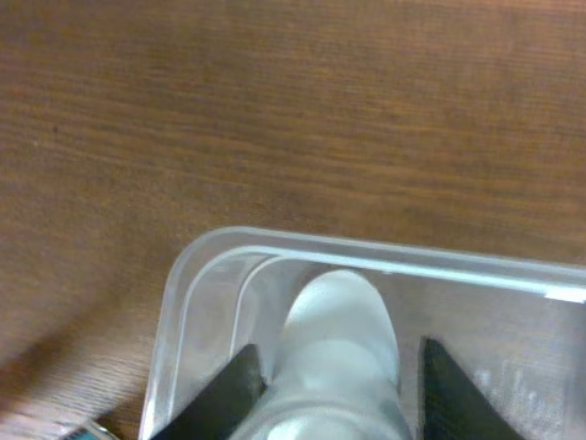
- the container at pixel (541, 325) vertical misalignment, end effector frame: Down 4.7 centimetres
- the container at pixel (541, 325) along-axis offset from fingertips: 7.3 centimetres
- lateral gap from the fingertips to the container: Right 9.9 centimetres
